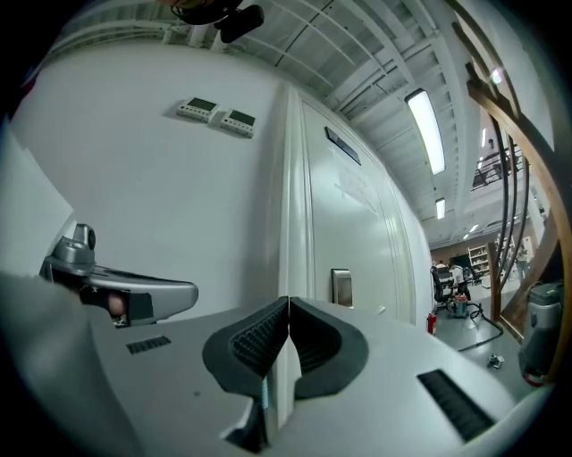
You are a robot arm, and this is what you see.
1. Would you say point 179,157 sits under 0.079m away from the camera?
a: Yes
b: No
b: No
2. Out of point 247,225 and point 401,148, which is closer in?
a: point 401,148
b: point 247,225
b: point 247,225
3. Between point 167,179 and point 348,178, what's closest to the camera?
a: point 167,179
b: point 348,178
a: point 167,179
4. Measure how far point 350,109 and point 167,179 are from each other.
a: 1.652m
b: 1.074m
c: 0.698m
a: 1.652m
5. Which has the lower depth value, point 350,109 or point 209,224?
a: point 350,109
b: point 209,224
b: point 209,224
